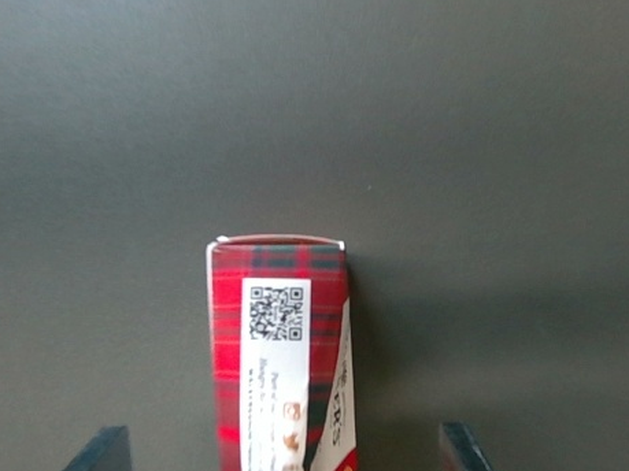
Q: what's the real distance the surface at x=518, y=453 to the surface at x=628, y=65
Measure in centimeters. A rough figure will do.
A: 19
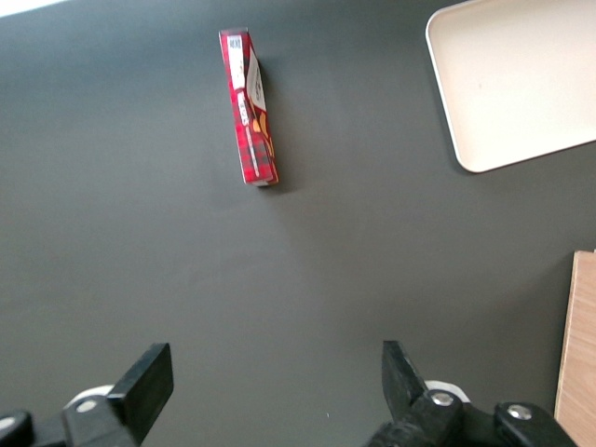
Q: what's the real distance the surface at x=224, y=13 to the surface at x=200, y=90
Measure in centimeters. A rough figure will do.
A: 13
